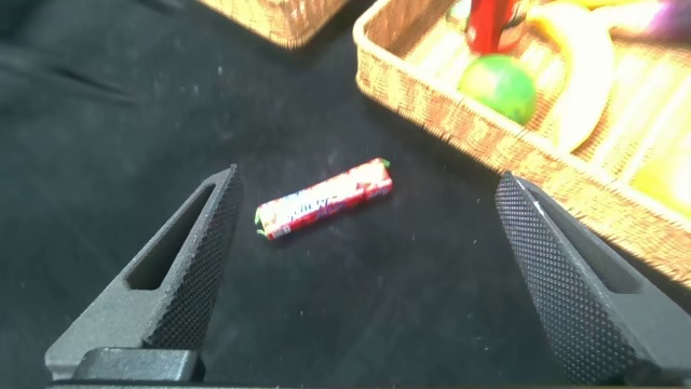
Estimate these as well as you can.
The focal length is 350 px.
I need to know: is point (x=120, y=159) nearer the camera than point (x=370, y=364) is?
A) No
B) Yes
=> A
I need to know: is the candy at (x=324, y=199) nearer the camera than point (x=123, y=299) is?
A) No
B) Yes
=> A
I need to know: is point (x=501, y=264) nearer the camera than point (x=167, y=340) is?
A) No
B) Yes
=> A
I need to know: is point (x=380, y=354) nearer the camera than point (x=605, y=281) is?
A) Yes
B) No
=> B
